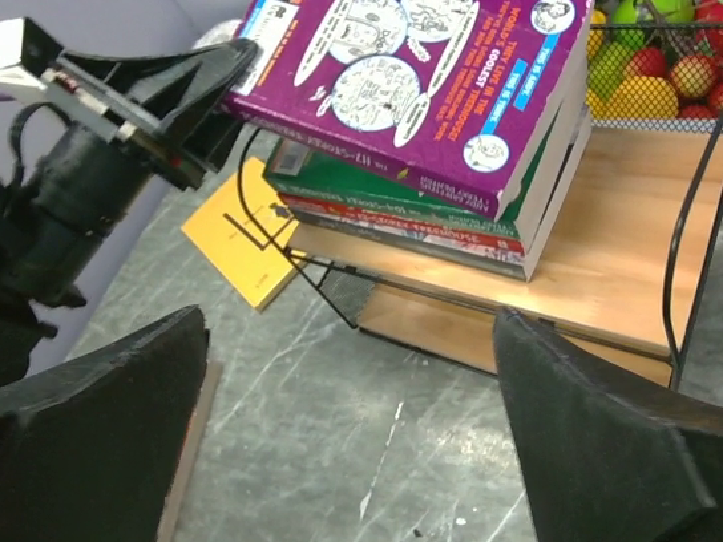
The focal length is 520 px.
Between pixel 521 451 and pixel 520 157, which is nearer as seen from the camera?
pixel 521 451

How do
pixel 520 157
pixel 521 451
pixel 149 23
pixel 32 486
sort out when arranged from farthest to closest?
pixel 149 23 > pixel 520 157 > pixel 521 451 > pixel 32 486

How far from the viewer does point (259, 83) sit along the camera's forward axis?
30.8 centimetres

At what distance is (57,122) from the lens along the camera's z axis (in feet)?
2.329

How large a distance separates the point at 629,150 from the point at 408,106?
16.6cm

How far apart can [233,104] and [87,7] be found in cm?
57.9

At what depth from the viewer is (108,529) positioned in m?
0.095

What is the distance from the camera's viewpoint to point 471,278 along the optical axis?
347 millimetres

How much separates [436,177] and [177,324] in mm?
178

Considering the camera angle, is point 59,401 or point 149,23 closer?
point 59,401

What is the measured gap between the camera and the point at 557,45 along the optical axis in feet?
0.885

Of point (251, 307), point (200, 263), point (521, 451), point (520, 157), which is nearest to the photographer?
point (521, 451)

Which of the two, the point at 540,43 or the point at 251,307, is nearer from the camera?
the point at 540,43

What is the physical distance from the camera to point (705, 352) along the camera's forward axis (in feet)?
1.372

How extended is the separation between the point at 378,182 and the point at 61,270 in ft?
0.669

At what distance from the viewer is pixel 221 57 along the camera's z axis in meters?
0.312

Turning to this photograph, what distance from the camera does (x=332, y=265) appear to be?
414mm

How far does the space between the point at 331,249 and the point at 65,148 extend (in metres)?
0.192

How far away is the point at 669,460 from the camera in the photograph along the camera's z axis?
63mm

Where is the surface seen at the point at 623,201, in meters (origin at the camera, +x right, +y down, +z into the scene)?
(0.167, -0.045, 0.328)

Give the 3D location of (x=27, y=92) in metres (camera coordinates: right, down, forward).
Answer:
(-0.214, -0.114, 0.329)

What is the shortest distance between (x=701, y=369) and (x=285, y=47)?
0.397 meters

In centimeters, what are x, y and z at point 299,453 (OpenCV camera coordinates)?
(-6.1, 18.1, 52.2)
